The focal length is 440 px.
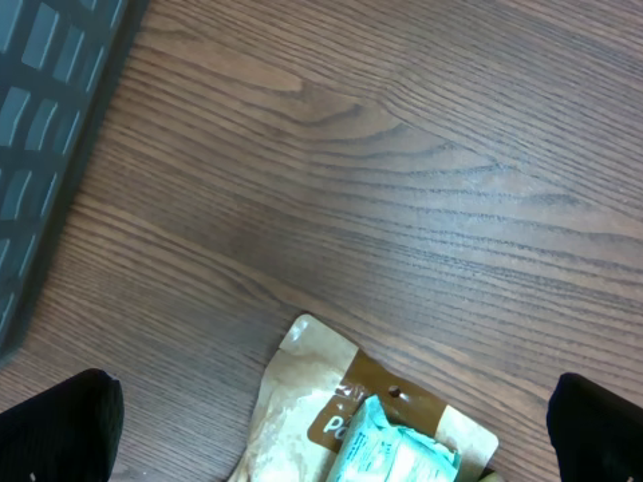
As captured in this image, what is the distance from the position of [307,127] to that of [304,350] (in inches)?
5.50

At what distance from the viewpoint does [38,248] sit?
0.26 m

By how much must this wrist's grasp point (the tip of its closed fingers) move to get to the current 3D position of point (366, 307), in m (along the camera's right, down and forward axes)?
(0.029, 0.009, 0.185)

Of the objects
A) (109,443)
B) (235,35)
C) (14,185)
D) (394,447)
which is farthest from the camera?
(235,35)

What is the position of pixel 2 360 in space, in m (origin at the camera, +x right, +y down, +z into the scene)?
(-0.202, 0.076, 0.275)

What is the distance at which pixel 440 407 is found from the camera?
0.28 meters

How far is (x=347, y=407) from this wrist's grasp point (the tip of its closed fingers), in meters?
0.18

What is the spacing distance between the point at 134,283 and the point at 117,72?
5.26 inches

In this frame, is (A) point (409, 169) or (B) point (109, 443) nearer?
(B) point (109, 443)

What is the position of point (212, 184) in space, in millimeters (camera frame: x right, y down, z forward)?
(-70, -36, 279)

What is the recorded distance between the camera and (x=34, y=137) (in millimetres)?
206

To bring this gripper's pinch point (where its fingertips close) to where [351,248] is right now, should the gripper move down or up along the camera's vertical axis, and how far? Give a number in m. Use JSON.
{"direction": "up", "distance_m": 0.029}

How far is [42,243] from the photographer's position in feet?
0.87

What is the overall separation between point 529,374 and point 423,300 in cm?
8.4

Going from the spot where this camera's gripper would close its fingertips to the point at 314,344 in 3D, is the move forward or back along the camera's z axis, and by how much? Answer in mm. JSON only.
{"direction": "forward", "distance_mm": 180}

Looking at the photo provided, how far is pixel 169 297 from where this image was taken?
28.6 centimetres

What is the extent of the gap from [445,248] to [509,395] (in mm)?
106

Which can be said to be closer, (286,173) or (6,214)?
(6,214)

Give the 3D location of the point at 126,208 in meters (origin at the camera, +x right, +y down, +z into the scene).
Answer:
(-0.126, -0.021, 0.283)

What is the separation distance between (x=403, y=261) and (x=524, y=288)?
79 millimetres

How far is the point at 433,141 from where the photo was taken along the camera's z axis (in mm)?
272

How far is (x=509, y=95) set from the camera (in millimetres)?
268

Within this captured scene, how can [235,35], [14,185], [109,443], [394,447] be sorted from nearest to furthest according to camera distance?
1. [109,443]
2. [14,185]
3. [394,447]
4. [235,35]

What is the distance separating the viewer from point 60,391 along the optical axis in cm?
8.3

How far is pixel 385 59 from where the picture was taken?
0.886 ft

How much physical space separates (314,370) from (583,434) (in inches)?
7.93

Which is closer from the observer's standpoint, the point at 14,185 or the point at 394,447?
the point at 14,185
